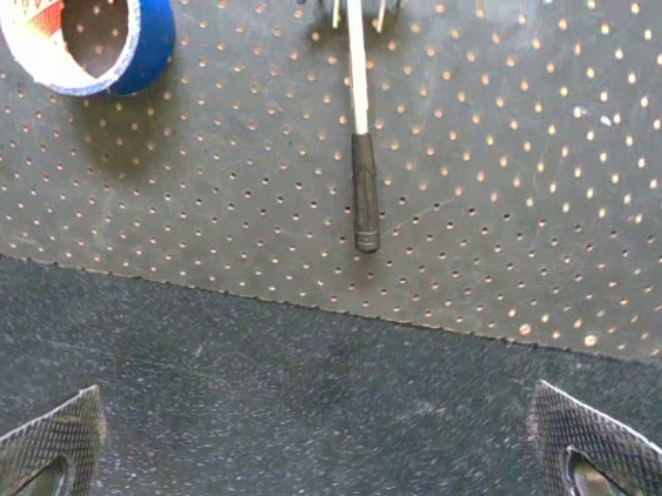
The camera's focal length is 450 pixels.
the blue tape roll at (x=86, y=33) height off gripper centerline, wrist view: up 6 centimeters
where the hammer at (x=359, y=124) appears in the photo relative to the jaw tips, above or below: above
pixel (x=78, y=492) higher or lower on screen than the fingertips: lower
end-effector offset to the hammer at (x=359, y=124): right 2 centimeters / up 0 centimeters / forward 24 centimeters
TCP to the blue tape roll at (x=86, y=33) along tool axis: 27 centimeters
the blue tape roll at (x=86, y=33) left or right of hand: left
